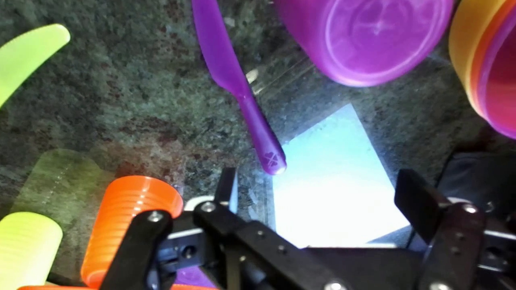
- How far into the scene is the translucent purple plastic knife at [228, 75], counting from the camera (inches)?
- 8.4 in
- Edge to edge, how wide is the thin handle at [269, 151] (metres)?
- 0.017 m
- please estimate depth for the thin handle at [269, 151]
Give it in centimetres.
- 26.0 cm
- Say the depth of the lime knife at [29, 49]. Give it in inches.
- 7.8 in
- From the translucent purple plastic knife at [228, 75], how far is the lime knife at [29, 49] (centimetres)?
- 13.3 cm
